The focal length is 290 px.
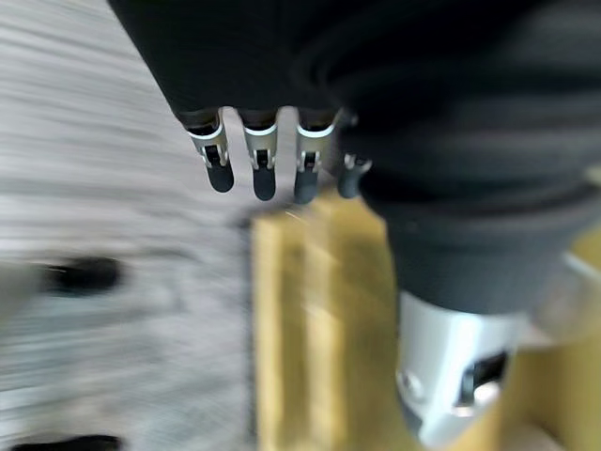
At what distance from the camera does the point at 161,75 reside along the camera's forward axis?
0.071 metres

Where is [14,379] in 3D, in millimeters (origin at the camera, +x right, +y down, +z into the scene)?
(-457, 211, 453)

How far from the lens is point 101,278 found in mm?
525

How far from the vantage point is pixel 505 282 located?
62mm

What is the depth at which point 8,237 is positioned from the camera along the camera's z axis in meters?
0.465

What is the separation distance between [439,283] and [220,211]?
0.642 meters

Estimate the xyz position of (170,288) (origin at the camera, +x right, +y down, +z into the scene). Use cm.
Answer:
(-27.5, 9.1, 59.2)

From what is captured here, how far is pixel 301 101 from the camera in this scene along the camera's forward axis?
0.077 meters

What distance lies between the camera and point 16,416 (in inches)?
17.68

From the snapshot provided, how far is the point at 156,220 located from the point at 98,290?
0.528ft

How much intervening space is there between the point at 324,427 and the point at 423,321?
1.416 ft

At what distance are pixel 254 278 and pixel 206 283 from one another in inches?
4.49

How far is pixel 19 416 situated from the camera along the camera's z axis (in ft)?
1.480

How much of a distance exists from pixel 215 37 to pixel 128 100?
26.30 inches

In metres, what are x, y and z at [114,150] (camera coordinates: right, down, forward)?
(-0.366, -0.176, 0.559)

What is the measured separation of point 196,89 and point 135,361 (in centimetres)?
61.2

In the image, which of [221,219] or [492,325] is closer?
[492,325]

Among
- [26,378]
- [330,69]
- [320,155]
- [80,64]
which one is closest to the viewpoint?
[330,69]

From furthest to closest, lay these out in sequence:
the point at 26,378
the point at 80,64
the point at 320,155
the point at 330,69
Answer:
the point at 80,64
the point at 26,378
the point at 320,155
the point at 330,69

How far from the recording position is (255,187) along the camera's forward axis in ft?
0.603

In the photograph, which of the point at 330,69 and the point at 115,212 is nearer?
the point at 330,69

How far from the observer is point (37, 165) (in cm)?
49.3

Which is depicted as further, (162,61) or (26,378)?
(26,378)
